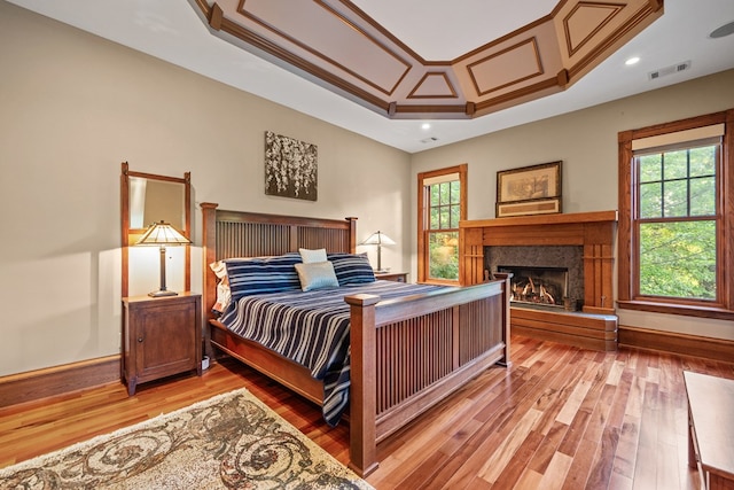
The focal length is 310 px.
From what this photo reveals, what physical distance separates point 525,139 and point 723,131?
6.10 ft

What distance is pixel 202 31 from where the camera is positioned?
251cm

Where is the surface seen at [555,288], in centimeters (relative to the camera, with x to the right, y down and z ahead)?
(251, 58, 417)

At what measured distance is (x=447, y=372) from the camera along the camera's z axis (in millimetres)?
2307

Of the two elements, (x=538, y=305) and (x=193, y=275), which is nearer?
(x=193, y=275)

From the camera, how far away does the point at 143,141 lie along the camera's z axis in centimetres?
278

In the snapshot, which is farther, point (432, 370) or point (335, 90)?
point (335, 90)

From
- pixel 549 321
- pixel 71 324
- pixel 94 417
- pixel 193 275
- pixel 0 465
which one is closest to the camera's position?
pixel 0 465

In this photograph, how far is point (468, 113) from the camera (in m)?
4.00

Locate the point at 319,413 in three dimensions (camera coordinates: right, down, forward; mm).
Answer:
(-324, 1146, 2127)

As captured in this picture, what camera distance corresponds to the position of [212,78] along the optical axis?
3191 mm

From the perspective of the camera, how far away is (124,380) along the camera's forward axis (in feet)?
8.57

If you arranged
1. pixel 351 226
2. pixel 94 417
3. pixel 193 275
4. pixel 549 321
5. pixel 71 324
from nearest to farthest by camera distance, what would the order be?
pixel 94 417, pixel 71 324, pixel 193 275, pixel 549 321, pixel 351 226

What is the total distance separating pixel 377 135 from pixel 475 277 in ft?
8.62

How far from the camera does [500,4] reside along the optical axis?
2324 mm

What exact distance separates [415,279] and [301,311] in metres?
3.81

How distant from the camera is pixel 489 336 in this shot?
2.82 meters

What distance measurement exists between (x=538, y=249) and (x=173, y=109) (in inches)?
179

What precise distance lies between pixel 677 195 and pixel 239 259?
4.66 metres

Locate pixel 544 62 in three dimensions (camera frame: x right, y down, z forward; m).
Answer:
(1.72, -1.77, 3.04)

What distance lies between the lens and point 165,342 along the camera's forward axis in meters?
2.54

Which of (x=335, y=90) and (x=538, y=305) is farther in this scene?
(x=538, y=305)

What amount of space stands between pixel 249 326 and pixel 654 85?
471 cm
